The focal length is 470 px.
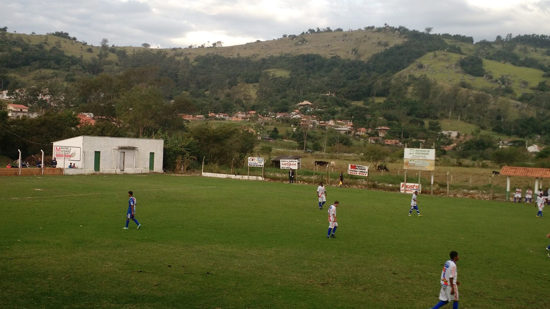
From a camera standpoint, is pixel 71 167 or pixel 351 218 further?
pixel 71 167

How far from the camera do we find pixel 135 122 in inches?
2725

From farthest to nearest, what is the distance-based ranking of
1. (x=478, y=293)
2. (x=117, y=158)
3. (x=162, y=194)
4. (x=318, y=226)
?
(x=117, y=158) > (x=162, y=194) > (x=318, y=226) > (x=478, y=293)

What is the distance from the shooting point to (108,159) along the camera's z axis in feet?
148

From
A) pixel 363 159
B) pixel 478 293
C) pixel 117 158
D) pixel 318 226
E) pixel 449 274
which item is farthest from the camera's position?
pixel 363 159

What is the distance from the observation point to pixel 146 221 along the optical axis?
18.3 m

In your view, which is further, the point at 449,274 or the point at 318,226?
the point at 318,226

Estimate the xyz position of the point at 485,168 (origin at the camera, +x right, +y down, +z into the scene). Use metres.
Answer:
(28.41, 1.91, 65.34)

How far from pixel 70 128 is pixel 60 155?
1603 centimetres

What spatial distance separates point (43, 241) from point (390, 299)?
32.9 ft

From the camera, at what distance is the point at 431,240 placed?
1754 cm

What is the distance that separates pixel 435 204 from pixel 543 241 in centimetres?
1243

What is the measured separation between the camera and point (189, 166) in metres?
52.6

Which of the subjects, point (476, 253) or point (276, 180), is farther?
point (276, 180)

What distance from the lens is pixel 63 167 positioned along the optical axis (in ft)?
139

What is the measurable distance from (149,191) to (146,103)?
41466 millimetres

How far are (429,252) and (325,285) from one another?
581 centimetres

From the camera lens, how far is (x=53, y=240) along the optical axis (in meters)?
14.0

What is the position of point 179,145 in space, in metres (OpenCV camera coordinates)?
(-10.57, -1.03, 52.23)

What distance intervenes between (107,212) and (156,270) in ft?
31.7

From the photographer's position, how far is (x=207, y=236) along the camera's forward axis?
15840 mm

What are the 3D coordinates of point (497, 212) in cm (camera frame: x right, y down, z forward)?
(1292, 342, 2803)

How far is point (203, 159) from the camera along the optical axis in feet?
164
